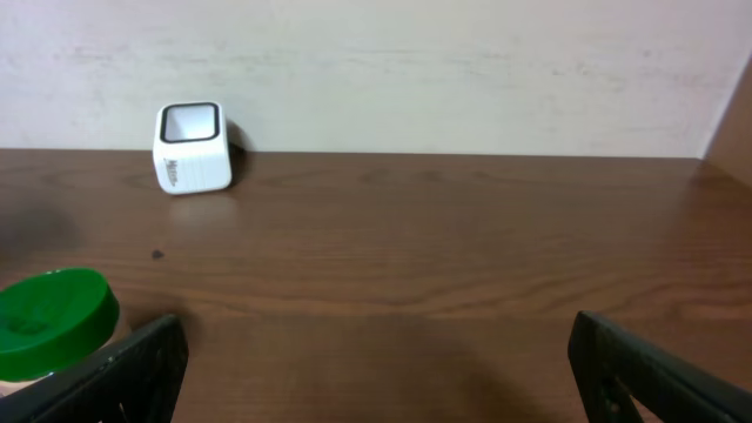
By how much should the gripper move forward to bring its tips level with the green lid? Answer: about 9.5 cm
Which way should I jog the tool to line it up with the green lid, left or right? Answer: left
